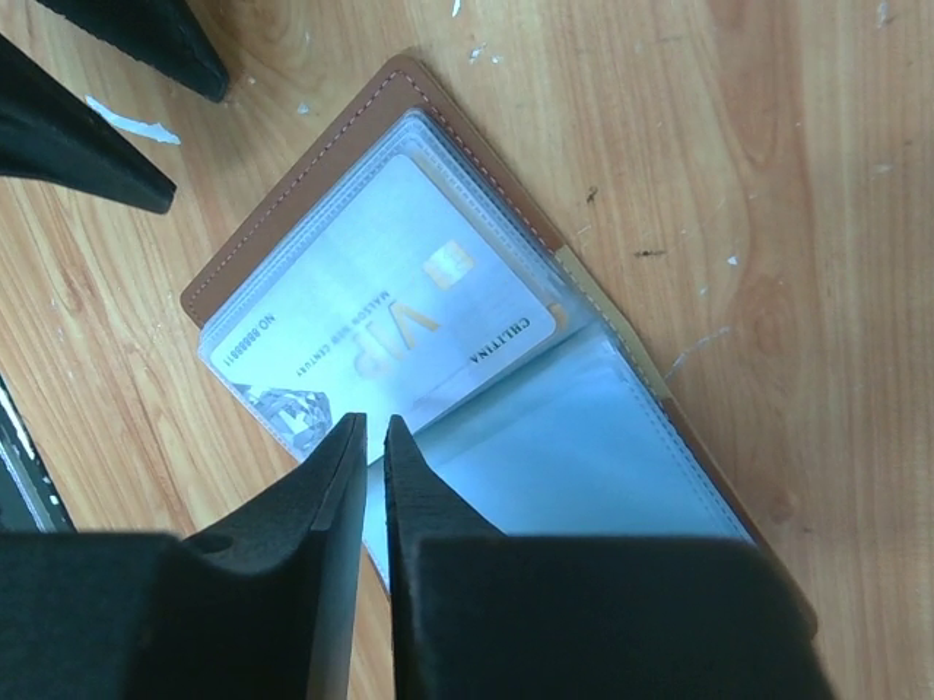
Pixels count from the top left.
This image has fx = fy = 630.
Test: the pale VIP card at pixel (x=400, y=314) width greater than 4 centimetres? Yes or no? Yes.
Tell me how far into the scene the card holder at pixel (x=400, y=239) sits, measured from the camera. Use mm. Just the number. 148
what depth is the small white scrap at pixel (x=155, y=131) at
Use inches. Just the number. 7.0
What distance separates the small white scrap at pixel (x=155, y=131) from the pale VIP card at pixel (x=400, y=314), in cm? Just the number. 9.1
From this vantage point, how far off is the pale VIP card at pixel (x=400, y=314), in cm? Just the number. 15.5
